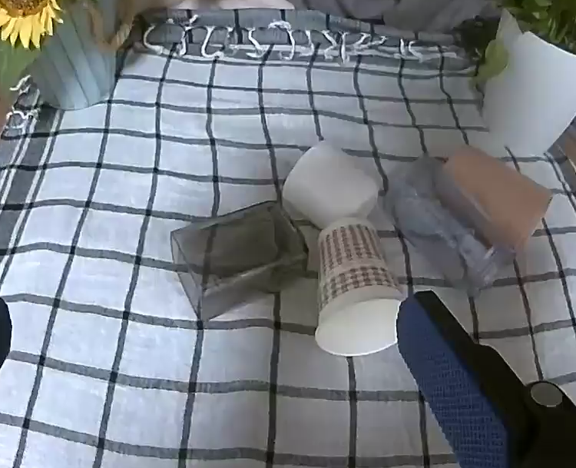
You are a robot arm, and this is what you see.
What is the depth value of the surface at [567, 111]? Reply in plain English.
Close to 475 mm.
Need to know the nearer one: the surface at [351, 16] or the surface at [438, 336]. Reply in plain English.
The surface at [438, 336] is the nearer one.
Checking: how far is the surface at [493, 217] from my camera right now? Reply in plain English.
I'd estimate 399 mm.
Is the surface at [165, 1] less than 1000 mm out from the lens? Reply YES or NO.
YES
